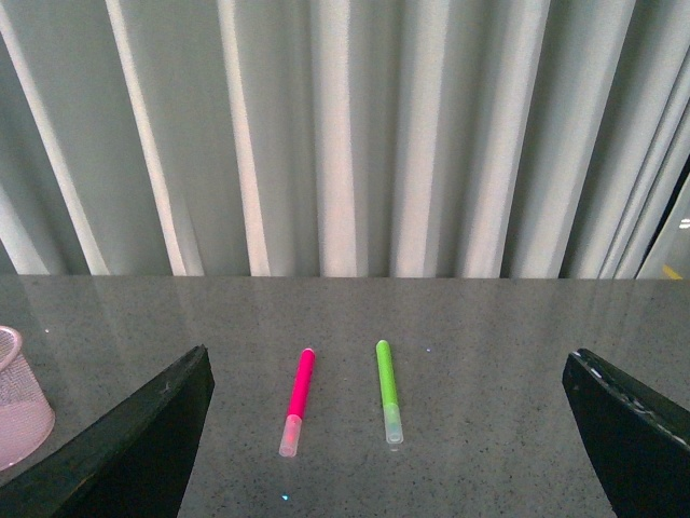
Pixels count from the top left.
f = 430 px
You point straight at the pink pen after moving 6 centimeters left and 27 centimeters down.
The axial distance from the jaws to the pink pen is 24 centimeters.
